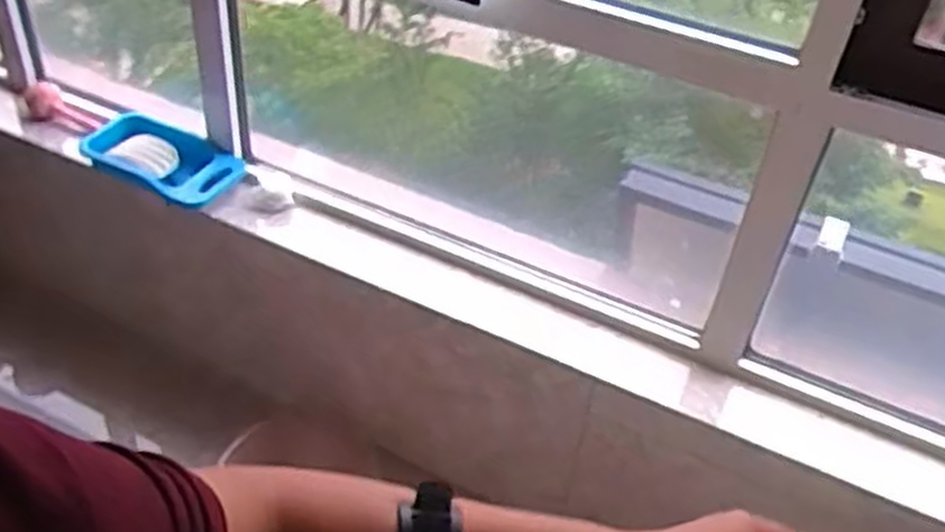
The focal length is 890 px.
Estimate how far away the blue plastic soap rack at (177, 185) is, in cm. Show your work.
Edge pixels: (97, 129), (228, 189)
Actual size ≈ 29.6 cm
Size in the image = √((228 − 97)² + (189 − 129)²) = 144 px
Depth = focal length × actual size / size in the image = 890 × 29.6 / 144 = 182.9 cm
